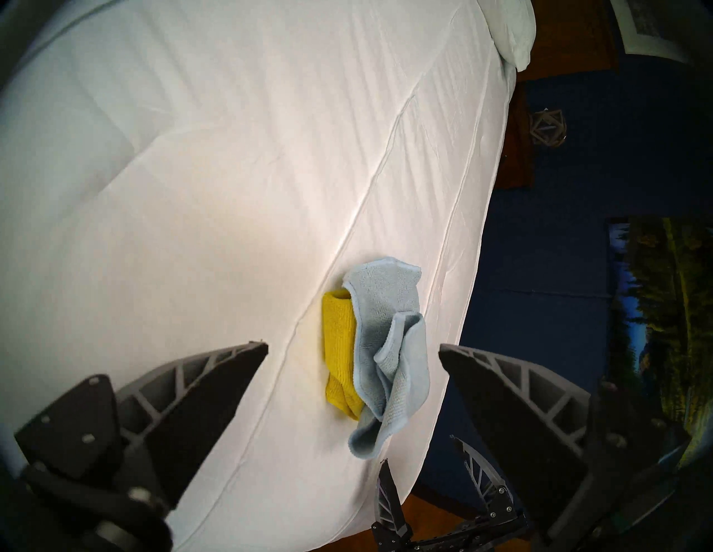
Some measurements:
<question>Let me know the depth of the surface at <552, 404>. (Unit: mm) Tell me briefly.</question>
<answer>The camera is 62 mm from the surface at <552, 404>.</answer>
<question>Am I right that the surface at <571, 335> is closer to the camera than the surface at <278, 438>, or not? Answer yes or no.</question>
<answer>no</answer>
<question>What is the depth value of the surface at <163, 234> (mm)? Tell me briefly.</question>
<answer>Depth: 136 mm.</answer>
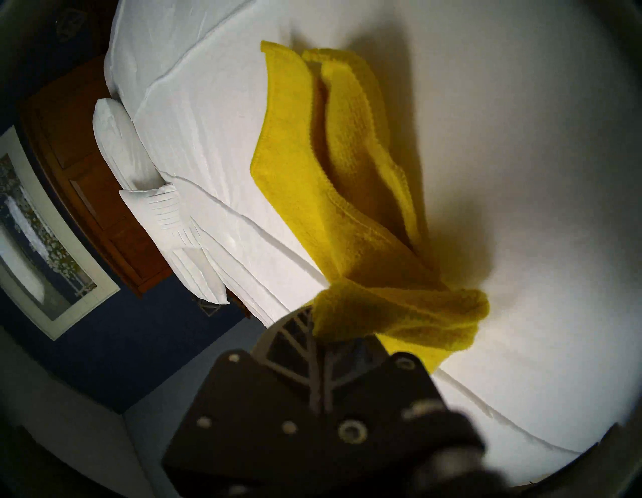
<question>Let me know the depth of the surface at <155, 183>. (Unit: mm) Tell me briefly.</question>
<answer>The camera is 1008 mm from the surface at <155, 183>.</answer>
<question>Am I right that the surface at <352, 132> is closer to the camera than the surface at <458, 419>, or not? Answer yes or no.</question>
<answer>no</answer>
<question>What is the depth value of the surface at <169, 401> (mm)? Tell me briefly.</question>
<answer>Depth: 2113 mm.</answer>
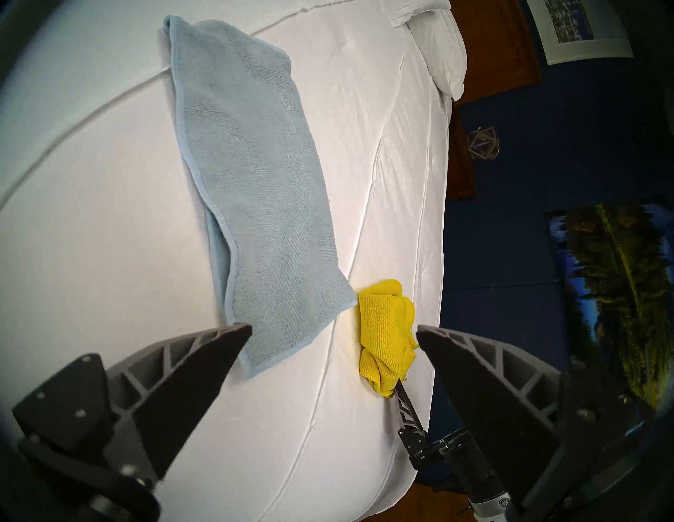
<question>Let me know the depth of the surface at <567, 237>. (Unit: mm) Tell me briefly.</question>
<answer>The camera is 1174 mm from the surface at <567, 237>.</answer>
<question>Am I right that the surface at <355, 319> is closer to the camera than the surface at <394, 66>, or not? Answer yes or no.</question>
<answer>yes</answer>
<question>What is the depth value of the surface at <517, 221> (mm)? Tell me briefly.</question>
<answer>Depth: 1411 mm.</answer>
